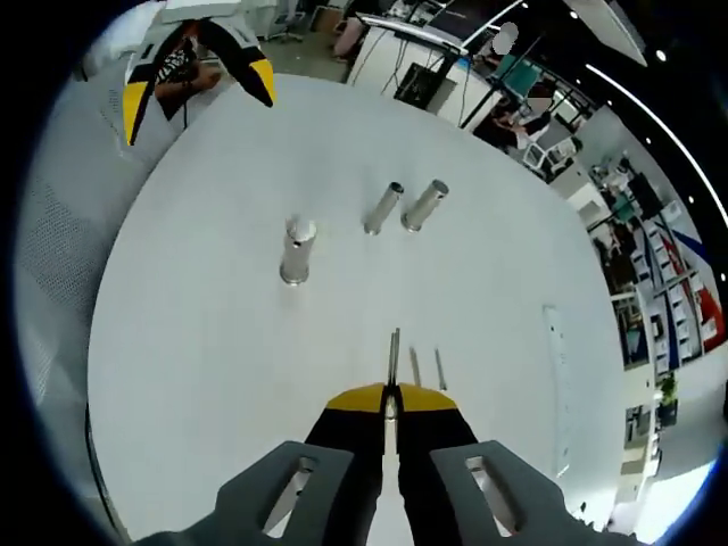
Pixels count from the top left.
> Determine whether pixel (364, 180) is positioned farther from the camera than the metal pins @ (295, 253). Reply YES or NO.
YES
